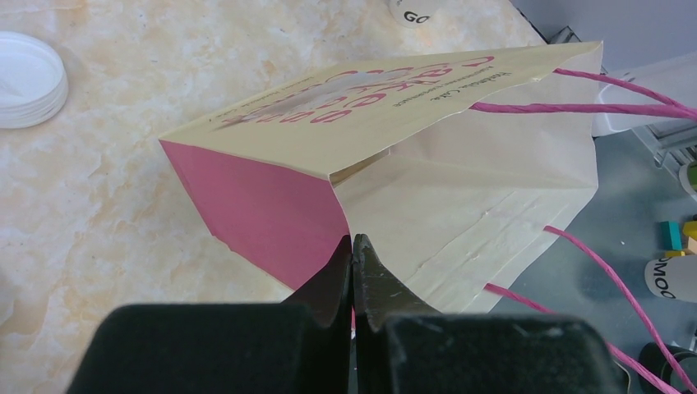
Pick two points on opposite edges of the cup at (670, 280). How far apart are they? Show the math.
True size ≈ 6.4 cm
Edge pixels: (670, 258), (670, 298)
Apparent size = 298 - 258 = 40 px
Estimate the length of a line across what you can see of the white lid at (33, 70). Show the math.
True size ≈ 8.3 cm
Edge pixels: (33, 38), (33, 124)
Apparent size = 124 - 38 = 86 px
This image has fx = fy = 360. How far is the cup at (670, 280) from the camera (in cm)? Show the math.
Distance from the camera = focal length × true size / apparent size = 360 × 6.4 / 40 = 57.6 cm
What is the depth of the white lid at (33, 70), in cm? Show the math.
Distance from the camera = focal length × true size / apparent size = 360 × 8.3 / 86 = 34.7 cm
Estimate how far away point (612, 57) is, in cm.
65.6
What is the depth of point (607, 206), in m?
0.600
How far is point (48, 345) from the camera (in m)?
0.313
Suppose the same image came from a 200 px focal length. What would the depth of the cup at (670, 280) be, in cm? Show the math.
Distance from the camera = focal length × true size / apparent size = 200 × 6.4 / 40 = 32.0 cm
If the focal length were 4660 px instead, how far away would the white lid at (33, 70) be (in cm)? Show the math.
Distance from the camera = focal length × true size / apparent size = 4660 × 8.3 / 86 = 449.7 cm
